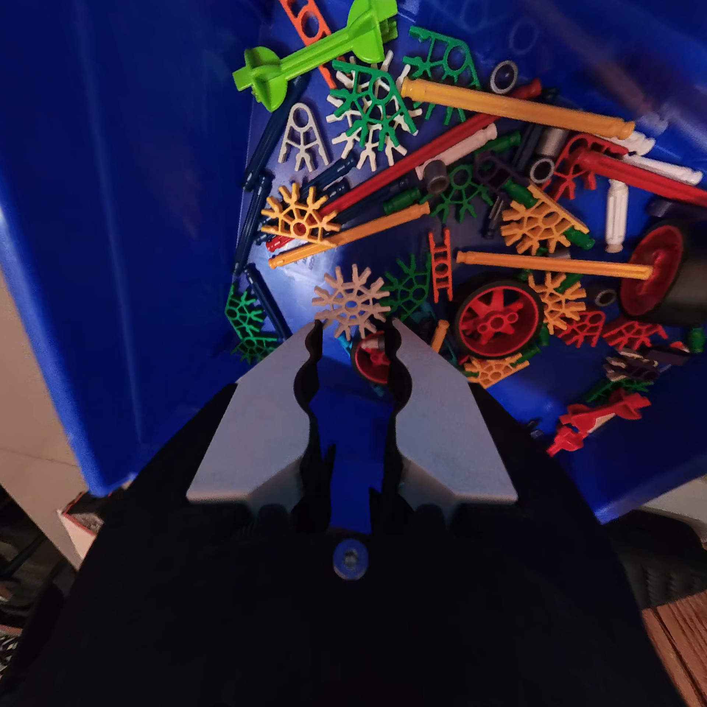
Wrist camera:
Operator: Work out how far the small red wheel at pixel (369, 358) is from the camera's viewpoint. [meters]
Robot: ~0.178 m
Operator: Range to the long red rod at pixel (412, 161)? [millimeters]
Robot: ~125 mm
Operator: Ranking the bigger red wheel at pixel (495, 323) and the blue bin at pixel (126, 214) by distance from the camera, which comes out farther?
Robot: the bigger red wheel
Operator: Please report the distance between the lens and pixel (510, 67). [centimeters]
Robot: ~10.4 cm
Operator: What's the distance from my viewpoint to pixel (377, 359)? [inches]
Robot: ~6.7 in
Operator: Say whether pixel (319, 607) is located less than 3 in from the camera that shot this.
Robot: yes
